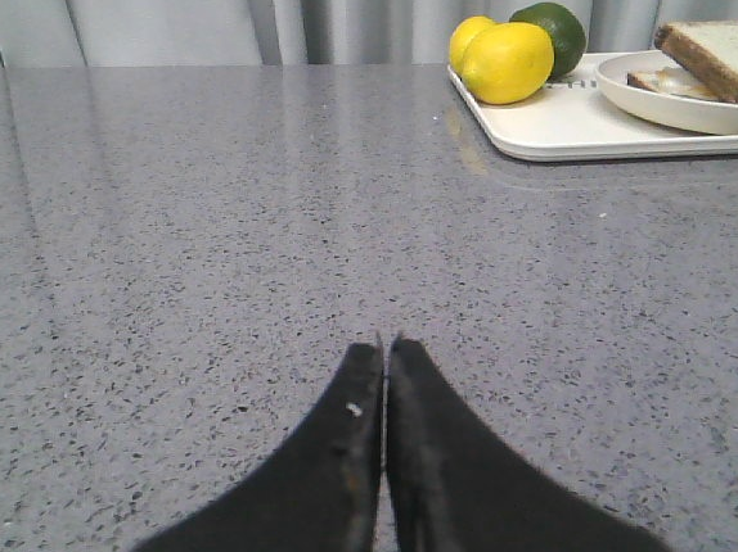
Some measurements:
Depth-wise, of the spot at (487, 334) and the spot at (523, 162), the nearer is the spot at (487, 334).
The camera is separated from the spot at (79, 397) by 22.3 centimetres.
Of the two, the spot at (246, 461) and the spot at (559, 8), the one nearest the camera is the spot at (246, 461).
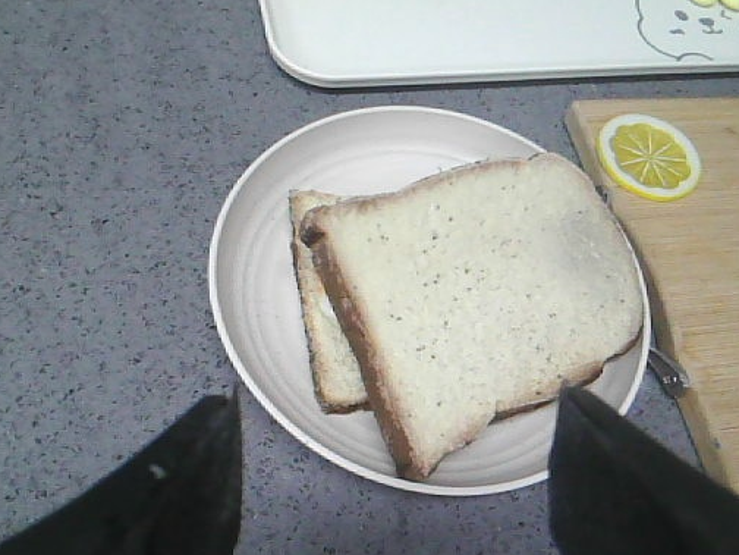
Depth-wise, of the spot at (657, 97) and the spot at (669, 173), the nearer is the spot at (669, 173).
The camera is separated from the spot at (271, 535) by 27.7 centimetres.
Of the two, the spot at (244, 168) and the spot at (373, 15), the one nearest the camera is the spot at (244, 168).
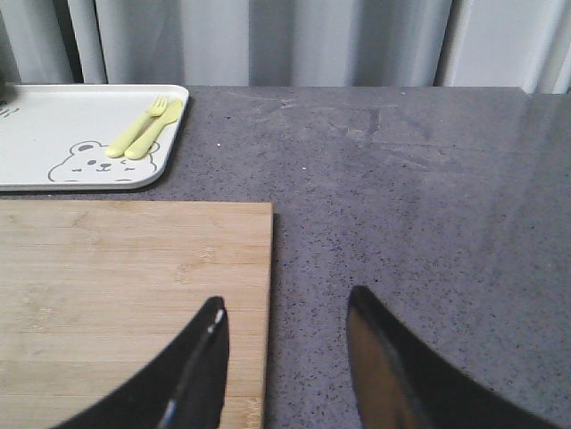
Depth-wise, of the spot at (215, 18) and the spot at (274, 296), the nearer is the spot at (274, 296).
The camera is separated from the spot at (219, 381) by 8.9 centimetres.
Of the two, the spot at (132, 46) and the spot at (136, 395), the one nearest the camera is the spot at (136, 395).
